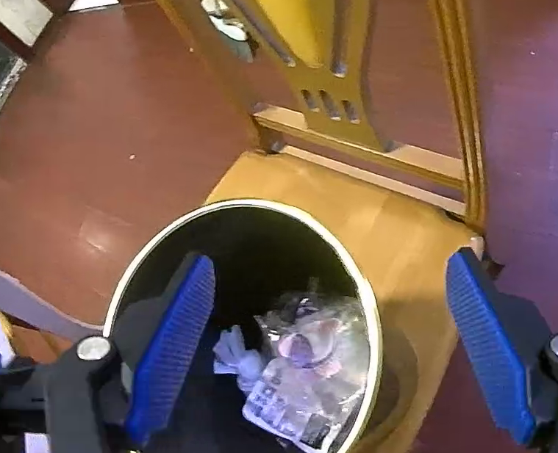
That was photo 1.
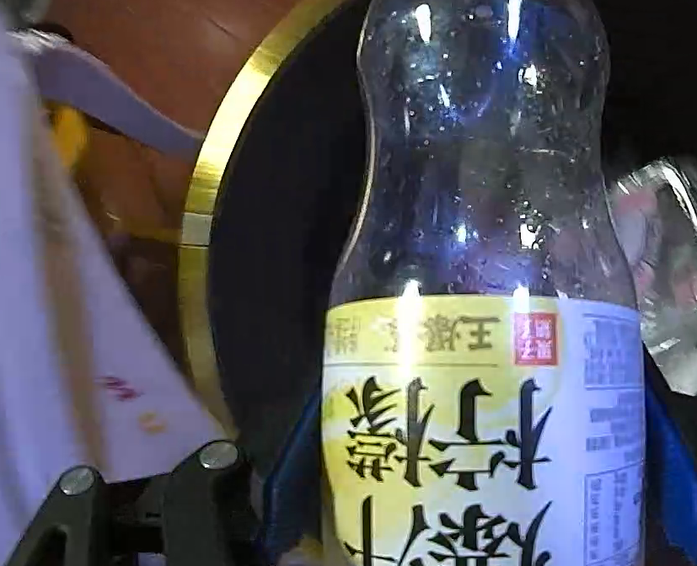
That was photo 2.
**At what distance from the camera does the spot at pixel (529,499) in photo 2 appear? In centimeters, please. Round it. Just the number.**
7

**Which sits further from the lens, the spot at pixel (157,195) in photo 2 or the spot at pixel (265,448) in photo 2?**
spot at pixel (157,195) in photo 2

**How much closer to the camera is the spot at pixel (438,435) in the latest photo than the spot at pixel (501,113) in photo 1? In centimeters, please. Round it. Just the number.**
87

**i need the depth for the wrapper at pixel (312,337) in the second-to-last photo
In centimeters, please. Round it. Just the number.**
41

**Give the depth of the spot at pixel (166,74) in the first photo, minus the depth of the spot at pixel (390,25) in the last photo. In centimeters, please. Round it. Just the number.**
151

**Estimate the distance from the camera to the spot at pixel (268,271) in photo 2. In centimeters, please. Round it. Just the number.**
21

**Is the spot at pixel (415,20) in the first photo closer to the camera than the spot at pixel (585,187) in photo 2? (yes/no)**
No

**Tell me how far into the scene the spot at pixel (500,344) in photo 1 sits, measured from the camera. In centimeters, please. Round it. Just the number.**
8

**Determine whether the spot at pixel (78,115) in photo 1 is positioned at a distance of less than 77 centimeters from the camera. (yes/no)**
No

